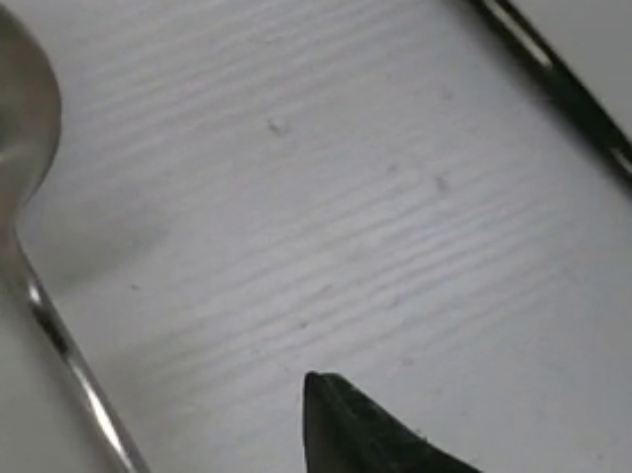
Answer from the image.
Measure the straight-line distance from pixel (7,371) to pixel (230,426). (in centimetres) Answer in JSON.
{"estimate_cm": 5.2}
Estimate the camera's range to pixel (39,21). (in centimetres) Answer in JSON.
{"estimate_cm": 16.1}
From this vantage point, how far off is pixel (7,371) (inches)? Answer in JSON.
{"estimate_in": 6.9}
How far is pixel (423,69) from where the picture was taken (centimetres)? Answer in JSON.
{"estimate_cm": 19.4}
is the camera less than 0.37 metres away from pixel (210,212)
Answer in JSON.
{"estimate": true}
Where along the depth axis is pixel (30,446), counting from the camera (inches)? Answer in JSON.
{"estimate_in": 7.1}
